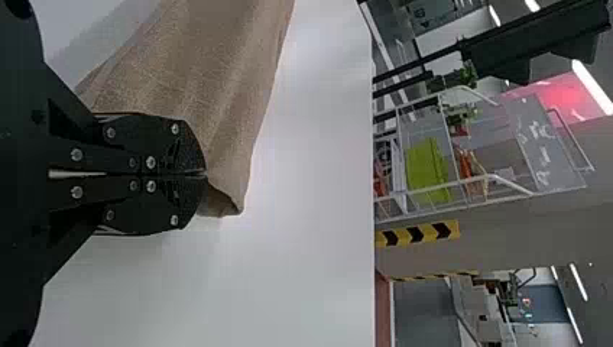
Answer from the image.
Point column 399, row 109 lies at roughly 7 ft from the camera.
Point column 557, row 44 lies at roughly 6 ft from the camera.
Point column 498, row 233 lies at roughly 7 ft from the camera.
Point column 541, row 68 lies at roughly 17 ft from the camera.
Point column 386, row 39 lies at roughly 22 ft from the camera.
